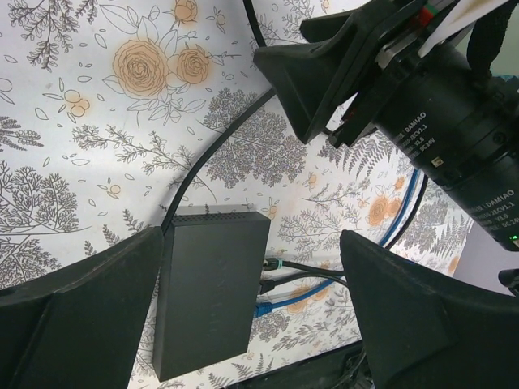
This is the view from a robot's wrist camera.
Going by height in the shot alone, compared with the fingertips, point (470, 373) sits lower.
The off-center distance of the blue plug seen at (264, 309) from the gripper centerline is 0.6 inches to the right.
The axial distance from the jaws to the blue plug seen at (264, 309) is 2.0 inches.
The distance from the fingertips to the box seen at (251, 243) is 6.3 inches.
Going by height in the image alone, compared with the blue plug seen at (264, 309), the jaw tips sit higher.
